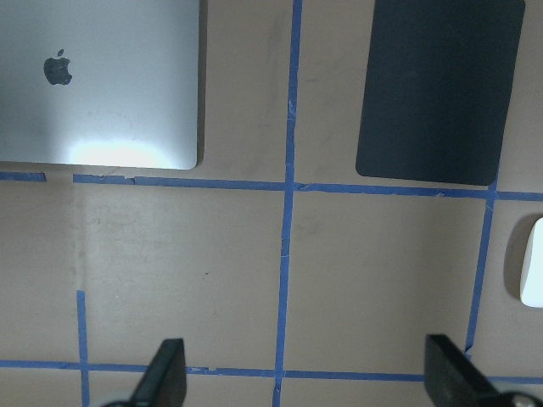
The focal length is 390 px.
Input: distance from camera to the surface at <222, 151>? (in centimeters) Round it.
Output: 45cm
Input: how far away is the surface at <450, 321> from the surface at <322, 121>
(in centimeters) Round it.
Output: 29cm
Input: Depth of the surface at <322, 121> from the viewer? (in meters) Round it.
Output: 0.45m
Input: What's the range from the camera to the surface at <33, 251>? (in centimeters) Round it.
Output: 47cm
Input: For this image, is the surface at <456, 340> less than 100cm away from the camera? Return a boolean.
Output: true
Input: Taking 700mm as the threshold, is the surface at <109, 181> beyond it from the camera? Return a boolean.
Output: false
